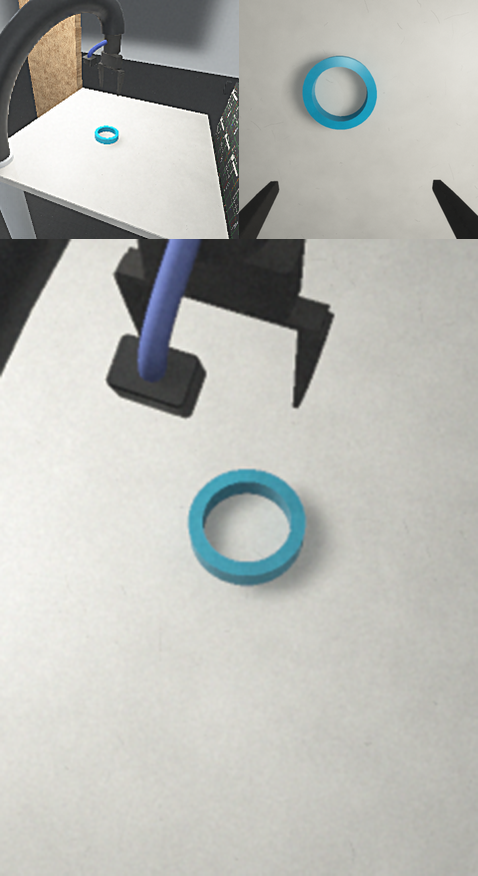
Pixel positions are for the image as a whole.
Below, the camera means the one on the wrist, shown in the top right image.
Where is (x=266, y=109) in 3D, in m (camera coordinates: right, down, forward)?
(-0.138, -0.015, 0.318)

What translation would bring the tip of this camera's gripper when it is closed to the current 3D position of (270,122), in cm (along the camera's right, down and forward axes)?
(-13.3, -3.7, 19.1)

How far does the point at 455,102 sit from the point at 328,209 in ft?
0.926

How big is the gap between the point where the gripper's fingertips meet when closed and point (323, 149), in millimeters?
215

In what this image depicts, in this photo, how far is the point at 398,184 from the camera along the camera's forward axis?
0.367 m

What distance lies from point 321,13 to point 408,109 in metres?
0.180

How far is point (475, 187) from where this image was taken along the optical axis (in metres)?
0.373

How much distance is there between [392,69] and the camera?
30.2 centimetres

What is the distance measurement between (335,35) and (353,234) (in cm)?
35.4

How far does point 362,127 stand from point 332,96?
0.220 feet

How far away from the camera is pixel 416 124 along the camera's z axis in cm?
33.0

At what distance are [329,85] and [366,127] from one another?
3.36 inches

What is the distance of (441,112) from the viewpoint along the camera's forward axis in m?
0.325

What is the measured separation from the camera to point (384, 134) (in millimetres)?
335

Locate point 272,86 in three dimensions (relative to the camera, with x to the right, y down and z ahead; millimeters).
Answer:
(-124, -48, 306)

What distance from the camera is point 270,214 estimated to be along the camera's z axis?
1.263 ft

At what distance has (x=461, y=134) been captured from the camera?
33.7 cm

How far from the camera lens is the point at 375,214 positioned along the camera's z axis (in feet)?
1.277

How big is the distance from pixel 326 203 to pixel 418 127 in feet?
0.685

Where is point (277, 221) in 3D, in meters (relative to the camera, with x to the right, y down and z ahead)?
(-0.149, 0.189, 0.391)
